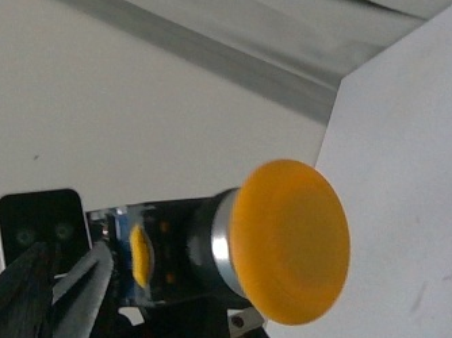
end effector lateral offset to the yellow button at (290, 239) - 0.01 meters right
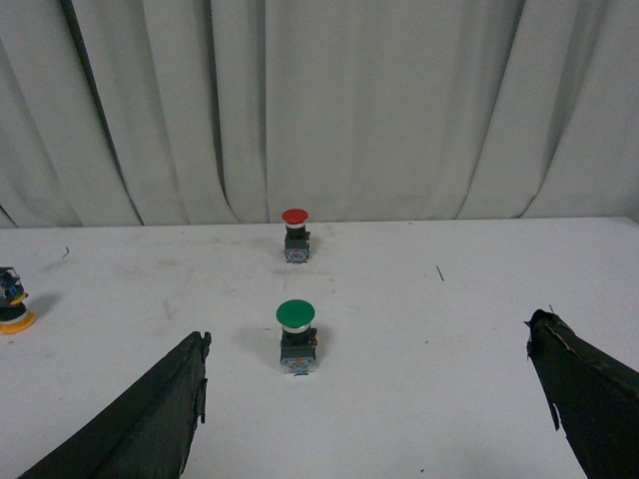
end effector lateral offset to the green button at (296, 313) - 0.03 meters left
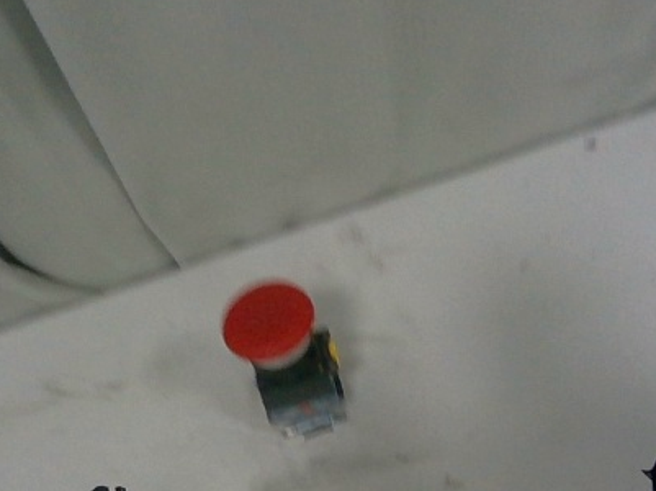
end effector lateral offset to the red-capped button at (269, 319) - 0.02 meters left
